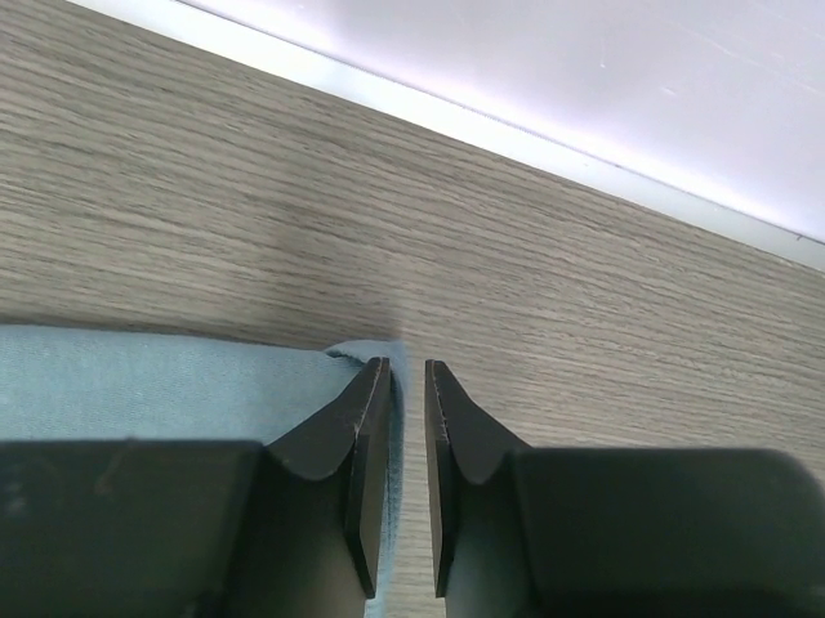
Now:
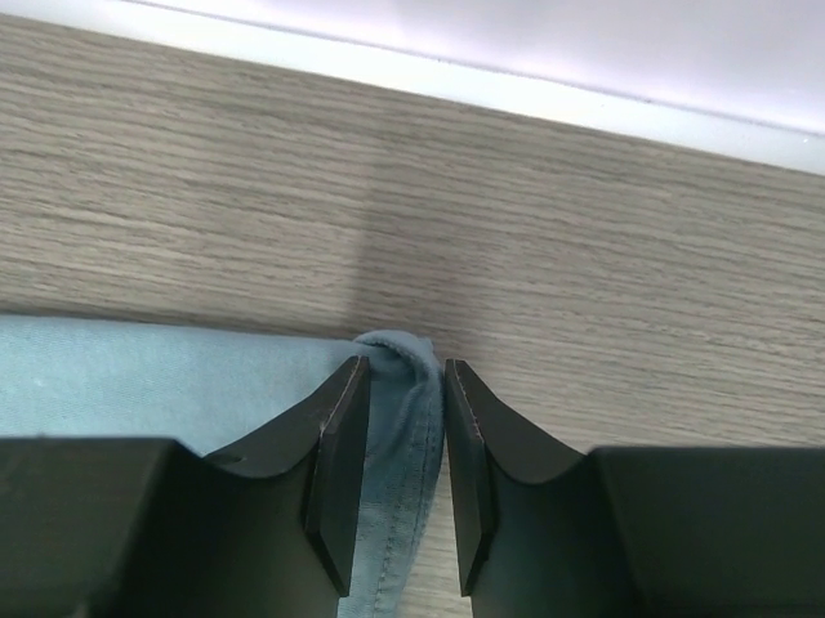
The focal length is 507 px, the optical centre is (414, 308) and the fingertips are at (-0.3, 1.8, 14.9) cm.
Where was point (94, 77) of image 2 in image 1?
[153, 79]
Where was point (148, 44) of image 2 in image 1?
[213, 55]
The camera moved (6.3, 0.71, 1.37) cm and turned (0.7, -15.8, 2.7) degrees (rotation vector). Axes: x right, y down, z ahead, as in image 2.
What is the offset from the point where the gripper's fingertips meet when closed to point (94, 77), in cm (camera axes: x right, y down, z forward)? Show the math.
Match in image 1: (153, 79)
Lens distortion: small
Corrected for the turn = (153, 79) rotated by (-0.7, 15.8, -2.7) degrees = (303, 116)
Parallax in x = 303 − 94 = 209 px
Pixels from centre = 303 − 414 = -111 px
Depth = (focal length × move right − pixels from centre × move ahead) / parallax = (507 × 6.3 − (-111) × 1.37) / 209 = (3194.1 − (-152.07)) / 209 = 3346.17 / 209 = 16.0 cm
Right of the camera = (x − centre x) × depth / focal length = (94 − 414) × 16.0 / 507 = -10.1 cm
Down from the camera = (y − centre y) × depth / focal length = (77 − 308) × 16.0 / 507 = -7.3 cm
From the fingertips = (right, down, depth) − fingertips = (-10.1, -7.3, 16.0) − (-0.3, 1.8, 14.9) = (-9.8, -9.1, 1.1) cm
If I closed now, would that point be between the fingertips? no
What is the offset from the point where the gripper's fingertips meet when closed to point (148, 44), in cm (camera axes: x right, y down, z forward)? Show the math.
Match in image 1: (213, 55)
Lens distortion: small
Corrected for the turn = (213, 55) rotated by (-0.7, 15.8, -2.7) degrees = (352, 85)
Parallax in x = 352 − 148 = 204 px
Pixels from centre = 352 − 414 = -62 px
Depth = (focal length × move right − pixels from centre × move ahead) / parallax = (507 × 6.3 − (-62) × 1.37) / 204 = (3194.1 − (-84.94)) / 204 = 3279.04 / 204 = 16.1 cm
Right of the camera ≈ -8.6 cm
Down from the camera ≈ -8.6 cm
From the fingertips = (right, down, depth) − fingertips = (-8.6, -8.6, 16.1) − (-0.3, 1.8, 14.9) = (-8.3, -10.4, 1.2) cm
If I closed now, would that point be between the fingertips? no
